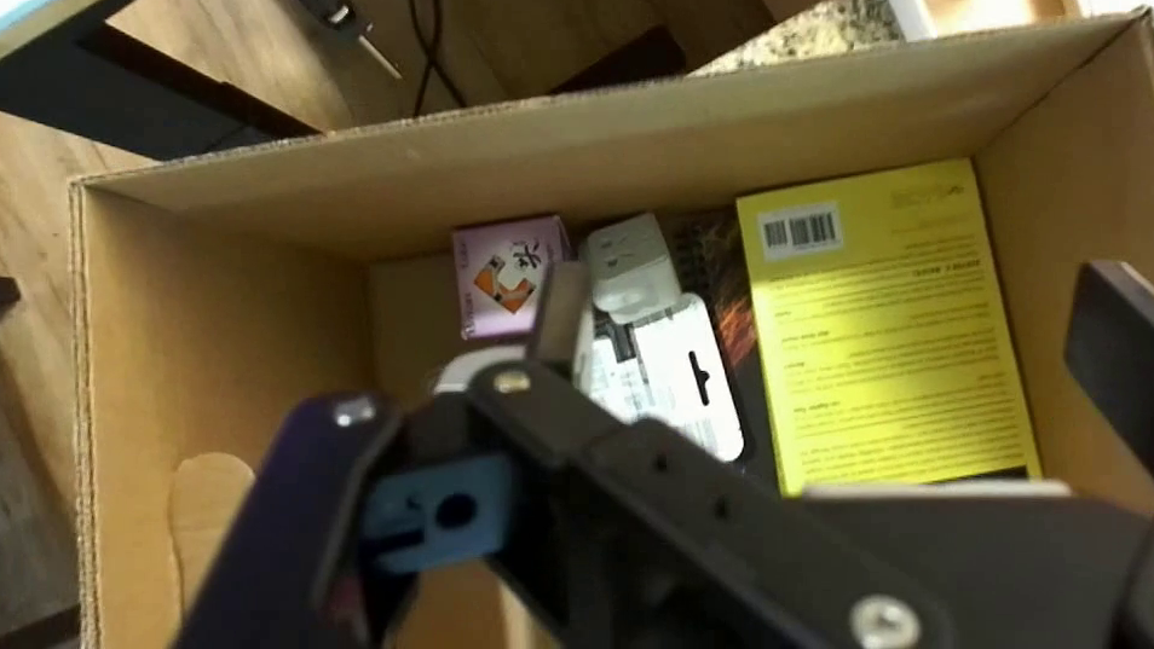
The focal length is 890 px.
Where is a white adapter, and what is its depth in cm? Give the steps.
Position in the image: (632, 262)
Edge pixels: (612, 225), (644, 315)
Size in pixels = √((644 - 612)² + (315 - 225)²) = 96 px
Real size ≈ 5.8 cm
Distance from the camera = focal length × real size / size in pixels = 890 × 5.8 / 96 = 53.8 cm
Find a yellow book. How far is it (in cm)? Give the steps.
Position in the image: (883, 323)
Edge pixels: (761, 354), (1006, 317)
Size in pixels = √((1006 - 761)² + (354 - 317)²) = 248 px
Real size ≈ 14.0 cm
Distance from the camera = focal length × real size / size in pixels = 890 × 14.0 / 248 = 50.2 cm
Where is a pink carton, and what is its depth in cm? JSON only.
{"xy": [509, 268], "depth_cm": 49.6}
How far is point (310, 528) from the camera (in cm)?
8.8
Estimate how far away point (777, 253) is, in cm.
51.4
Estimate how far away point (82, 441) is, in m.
0.30
